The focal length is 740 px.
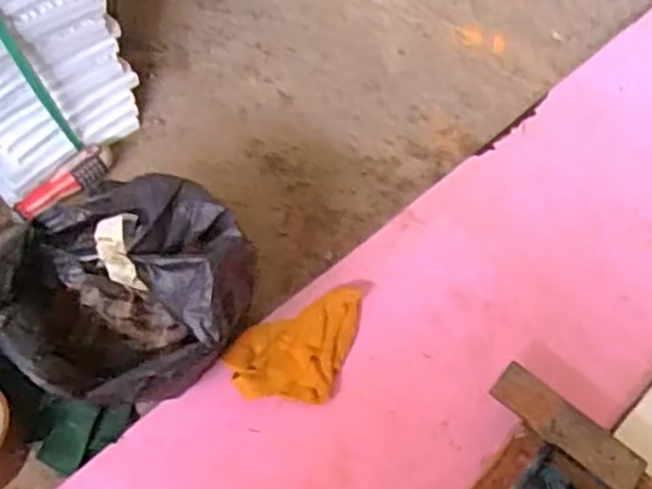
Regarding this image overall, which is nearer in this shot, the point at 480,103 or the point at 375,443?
the point at 375,443

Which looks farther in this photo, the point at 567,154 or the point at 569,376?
the point at 567,154

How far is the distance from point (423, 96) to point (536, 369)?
12.77 inches

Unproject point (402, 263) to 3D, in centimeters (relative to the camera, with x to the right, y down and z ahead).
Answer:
(7.0, 1.7, 67.4)

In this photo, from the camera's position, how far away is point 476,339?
2.071 feet

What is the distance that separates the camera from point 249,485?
1.863ft

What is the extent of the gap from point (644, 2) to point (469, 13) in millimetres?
216

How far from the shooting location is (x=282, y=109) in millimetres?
781

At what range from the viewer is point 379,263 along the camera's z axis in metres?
0.674

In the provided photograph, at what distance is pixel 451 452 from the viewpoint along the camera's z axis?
0.581 m

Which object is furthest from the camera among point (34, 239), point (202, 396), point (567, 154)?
point (567, 154)

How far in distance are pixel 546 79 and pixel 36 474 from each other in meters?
0.634

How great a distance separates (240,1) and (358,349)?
1.448 feet

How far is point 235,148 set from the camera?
0.755m

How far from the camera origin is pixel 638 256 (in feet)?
2.224

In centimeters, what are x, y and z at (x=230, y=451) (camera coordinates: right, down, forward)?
(-7.4, 16.0, 57.8)

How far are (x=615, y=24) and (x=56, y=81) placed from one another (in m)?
0.621

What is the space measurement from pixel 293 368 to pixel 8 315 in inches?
8.61

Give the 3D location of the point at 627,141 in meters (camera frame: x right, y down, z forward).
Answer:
(0.313, -0.107, 0.745)

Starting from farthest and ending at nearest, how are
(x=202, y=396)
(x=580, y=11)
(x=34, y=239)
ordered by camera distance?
(x=580, y=11)
(x=202, y=396)
(x=34, y=239)

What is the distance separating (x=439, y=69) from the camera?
0.810 meters

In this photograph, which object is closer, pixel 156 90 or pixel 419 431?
pixel 419 431

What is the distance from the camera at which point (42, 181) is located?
71.2cm
